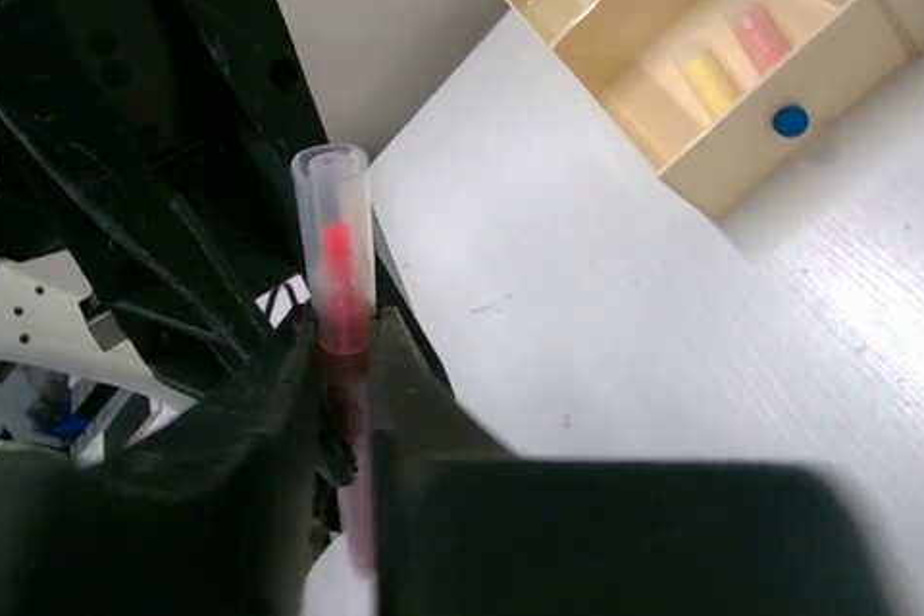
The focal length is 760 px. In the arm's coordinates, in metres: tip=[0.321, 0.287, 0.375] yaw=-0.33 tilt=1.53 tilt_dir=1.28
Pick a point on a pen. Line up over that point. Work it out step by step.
Pen: pixel (335, 249)
Going straight down, the gripper lands at: (914, 587)
Offset right in the image ≈ 0.020 m (measured in the arm's xy plane; from this camera angle, the point appears left of the landing spot)
Offset up in the image ≈ -0.004 m
Image right, in the arm's axes = (cos(yaw), sin(yaw)) = (cos(-0.33), sin(-0.33)) = (0.946, -0.324)
Image up, in the arm's axes = (-sin(yaw), cos(yaw)) = (0.324, 0.946)
Move = offset right * image right + offset up * image up = 0.020 * (0.946, -0.324) + (-0.004) * (0.324, 0.946) = (0.018, -0.010) m
Goal = tip + move = (0.321, 0.287) + (0.018, -0.010) = (0.339, 0.277) m
Distance to move = sqrt(0.018^2 + (-0.010)^2) = 0.021 m
Lined up before moving (within 0.02 m)? 0.021 >= 0.02, so no
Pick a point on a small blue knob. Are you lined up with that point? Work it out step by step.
Small blue knob: pixel (788, 120)
Going straight down, the gripper lands at: (914, 587)
Offset right in the image ≈ 0.039 m (measured in the arm's xy plane; from this camera angle, the point appears left of the landing spot)
Offset up in the image ≈ 0.238 m
Image right, in the arm's axes = (cos(yaw), sin(yaw)) = (cos(-0.33), sin(-0.33)) = (0.946, -0.324)
Image up, in the arm's axes = (-sin(yaw), cos(yaw)) = (0.324, 0.946)
Move = offset right * image right + offset up * image up = 0.039 * (0.946, -0.324) + 0.238 * (0.324, 0.946) = (0.114, 0.213) m
Goal = tip + move = (0.321, 0.287) + (0.114, 0.213) = (0.435, 0.500) m
Distance to move = sqrt(0.114^2 + 0.213^2) = 0.242 m
Lined up (within 0.02 m)? 0.242 >= 0.02, so no
